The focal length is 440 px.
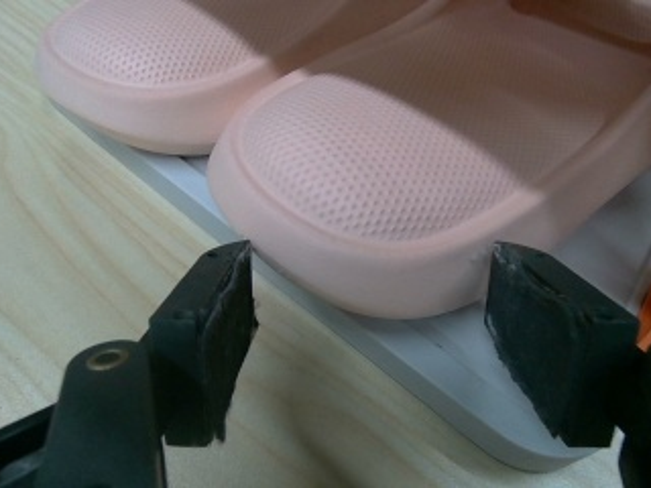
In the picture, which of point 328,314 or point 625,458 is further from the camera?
point 328,314

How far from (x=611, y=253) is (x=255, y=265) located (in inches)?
4.27

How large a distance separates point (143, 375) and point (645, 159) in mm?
128

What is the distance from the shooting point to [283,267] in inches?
3.71

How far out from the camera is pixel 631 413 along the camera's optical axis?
64mm

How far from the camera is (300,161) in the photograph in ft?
0.350

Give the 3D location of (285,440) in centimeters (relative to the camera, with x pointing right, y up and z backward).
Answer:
(-1.0, -4.8, -10.9)

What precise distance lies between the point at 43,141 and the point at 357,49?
123 millimetres

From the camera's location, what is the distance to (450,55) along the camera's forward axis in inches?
5.60

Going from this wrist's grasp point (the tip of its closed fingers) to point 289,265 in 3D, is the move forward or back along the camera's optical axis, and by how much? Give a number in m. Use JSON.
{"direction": "back", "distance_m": 0.019}

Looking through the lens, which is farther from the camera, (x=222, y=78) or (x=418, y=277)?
(x=222, y=78)

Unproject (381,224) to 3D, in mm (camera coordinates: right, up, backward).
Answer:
(13, 4, -100)

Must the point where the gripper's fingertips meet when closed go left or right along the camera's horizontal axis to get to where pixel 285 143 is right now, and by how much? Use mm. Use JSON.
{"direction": "left", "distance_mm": 21}

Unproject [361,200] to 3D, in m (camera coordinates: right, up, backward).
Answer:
(0.008, 0.010, -0.101)

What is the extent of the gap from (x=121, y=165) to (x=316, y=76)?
86 mm

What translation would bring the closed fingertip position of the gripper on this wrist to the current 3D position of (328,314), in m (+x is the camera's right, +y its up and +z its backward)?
(-0.010, -0.013, -0.011)

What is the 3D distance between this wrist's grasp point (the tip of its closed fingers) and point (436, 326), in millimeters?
24

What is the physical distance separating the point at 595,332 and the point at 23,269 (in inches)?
5.90

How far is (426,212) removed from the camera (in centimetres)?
10.2

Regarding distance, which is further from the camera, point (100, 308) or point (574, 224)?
point (100, 308)

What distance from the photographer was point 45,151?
167mm

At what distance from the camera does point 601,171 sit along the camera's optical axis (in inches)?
4.01

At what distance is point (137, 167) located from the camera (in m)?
0.156

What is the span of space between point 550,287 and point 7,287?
0.473ft

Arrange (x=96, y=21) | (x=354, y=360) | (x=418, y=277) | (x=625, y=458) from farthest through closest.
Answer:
1. (x=96, y=21)
2. (x=354, y=360)
3. (x=418, y=277)
4. (x=625, y=458)

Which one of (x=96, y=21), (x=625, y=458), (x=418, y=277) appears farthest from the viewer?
(x=96, y=21)

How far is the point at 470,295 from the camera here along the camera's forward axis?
0.328 ft
